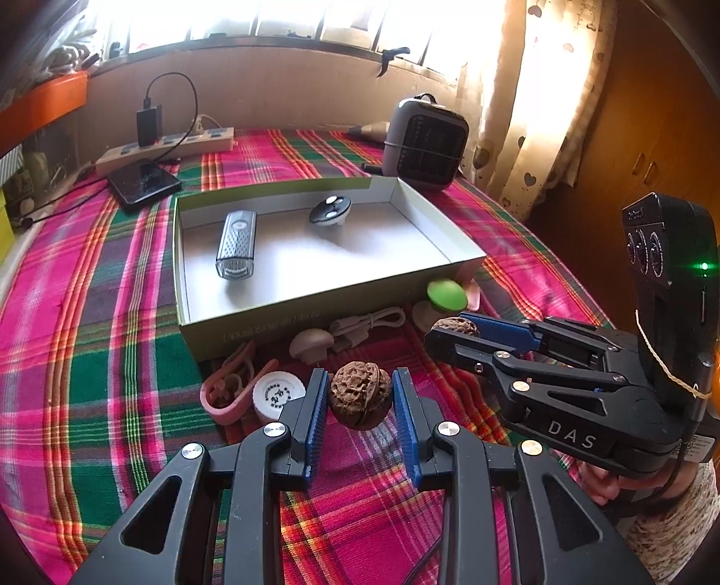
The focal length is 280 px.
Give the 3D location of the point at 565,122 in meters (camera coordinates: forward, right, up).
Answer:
(0.574, 0.683, 0.611)

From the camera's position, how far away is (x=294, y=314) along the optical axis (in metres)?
0.157

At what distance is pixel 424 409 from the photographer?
0.293 ft

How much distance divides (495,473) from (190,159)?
482 mm

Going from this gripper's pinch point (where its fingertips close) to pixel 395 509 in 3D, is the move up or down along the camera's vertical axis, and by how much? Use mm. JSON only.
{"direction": "down", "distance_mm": 71}

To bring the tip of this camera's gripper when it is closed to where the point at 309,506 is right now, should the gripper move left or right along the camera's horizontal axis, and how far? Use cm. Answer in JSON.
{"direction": "left", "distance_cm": 2.4}

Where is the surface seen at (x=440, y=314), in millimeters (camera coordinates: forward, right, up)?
(202, 60, -6)

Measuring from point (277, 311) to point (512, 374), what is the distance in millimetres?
123

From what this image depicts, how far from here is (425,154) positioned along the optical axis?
34.1 centimetres

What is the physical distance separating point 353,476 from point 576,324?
0.561 ft

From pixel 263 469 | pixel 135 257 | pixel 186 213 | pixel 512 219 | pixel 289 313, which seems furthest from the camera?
pixel 512 219

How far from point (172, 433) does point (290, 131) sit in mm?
573

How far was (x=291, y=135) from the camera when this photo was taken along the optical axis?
0.473 metres

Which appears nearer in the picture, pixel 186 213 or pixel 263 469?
pixel 263 469

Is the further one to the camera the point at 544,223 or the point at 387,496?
the point at 544,223

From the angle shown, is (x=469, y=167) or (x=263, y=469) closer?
(x=263, y=469)

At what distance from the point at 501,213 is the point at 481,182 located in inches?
5.96

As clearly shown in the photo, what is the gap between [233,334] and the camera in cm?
14.3

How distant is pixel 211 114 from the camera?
1.359 ft

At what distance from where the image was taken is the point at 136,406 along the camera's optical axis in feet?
0.372

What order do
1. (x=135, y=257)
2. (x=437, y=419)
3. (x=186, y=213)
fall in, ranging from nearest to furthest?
(x=437, y=419)
(x=135, y=257)
(x=186, y=213)

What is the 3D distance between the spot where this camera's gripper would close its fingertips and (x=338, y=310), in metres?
0.056

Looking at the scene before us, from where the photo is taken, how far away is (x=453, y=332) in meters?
0.146

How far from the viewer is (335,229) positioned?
10.24 inches

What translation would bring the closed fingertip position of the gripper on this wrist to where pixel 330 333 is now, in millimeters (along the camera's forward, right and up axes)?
(40, -18, 18)

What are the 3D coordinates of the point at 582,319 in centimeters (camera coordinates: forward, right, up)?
(28.1, 29.4, -1.8)

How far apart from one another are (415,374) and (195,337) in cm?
13.5
